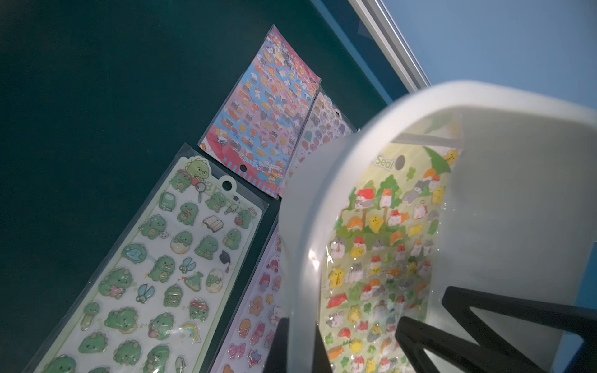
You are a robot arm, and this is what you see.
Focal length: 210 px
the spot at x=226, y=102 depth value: 23 centimeters
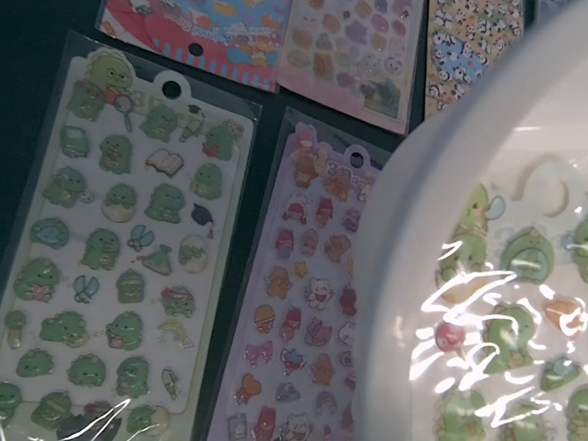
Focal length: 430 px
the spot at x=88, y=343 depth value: 23 centimeters
